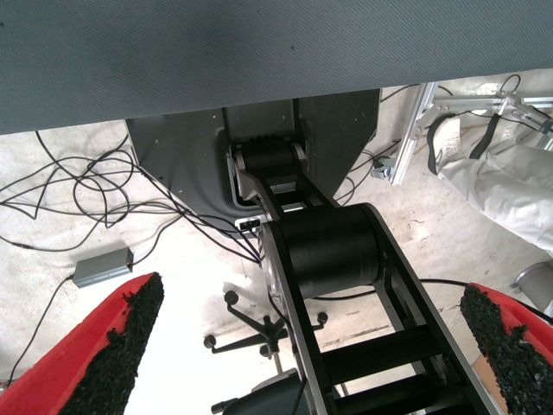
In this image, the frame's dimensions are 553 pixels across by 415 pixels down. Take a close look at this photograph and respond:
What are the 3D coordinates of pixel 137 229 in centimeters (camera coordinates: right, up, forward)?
(-55.2, -7.1, 127.9)

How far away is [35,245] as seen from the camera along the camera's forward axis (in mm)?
1207

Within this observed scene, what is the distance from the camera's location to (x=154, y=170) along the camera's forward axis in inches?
32.07

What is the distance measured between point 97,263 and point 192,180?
70.3 cm

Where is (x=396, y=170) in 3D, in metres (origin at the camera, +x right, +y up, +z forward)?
(0.425, 0.150, 1.251)

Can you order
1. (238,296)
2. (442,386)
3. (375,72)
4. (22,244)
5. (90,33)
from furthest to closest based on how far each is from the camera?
(238,296)
(22,244)
(442,386)
(375,72)
(90,33)

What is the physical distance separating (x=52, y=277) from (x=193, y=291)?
0.569 meters

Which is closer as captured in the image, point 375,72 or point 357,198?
point 375,72

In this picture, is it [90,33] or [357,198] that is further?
[357,198]

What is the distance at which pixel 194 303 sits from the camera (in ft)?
5.354

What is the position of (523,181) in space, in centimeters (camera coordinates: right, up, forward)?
(88.1, 10.9, 121.6)

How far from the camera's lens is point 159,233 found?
131.4cm

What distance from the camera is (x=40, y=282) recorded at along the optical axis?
1314 mm

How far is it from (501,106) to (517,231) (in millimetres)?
430

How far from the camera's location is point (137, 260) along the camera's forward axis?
4.499 feet

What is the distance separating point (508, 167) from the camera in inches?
50.10

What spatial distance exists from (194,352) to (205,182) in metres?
1.387

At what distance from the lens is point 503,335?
7.9cm

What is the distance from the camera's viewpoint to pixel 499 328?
3.16 inches

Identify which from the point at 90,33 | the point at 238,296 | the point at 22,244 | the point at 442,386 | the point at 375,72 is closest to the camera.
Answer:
the point at 90,33

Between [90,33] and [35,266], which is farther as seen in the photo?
[35,266]

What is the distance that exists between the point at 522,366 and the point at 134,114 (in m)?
0.158

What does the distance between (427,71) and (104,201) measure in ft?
3.983
